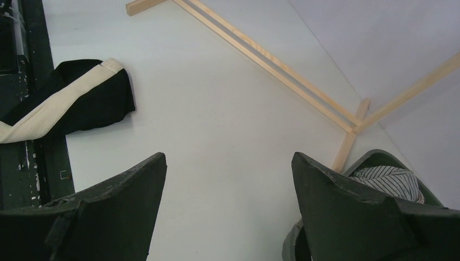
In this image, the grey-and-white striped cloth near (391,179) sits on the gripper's right.
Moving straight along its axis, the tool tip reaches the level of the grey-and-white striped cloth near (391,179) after 103 mm.
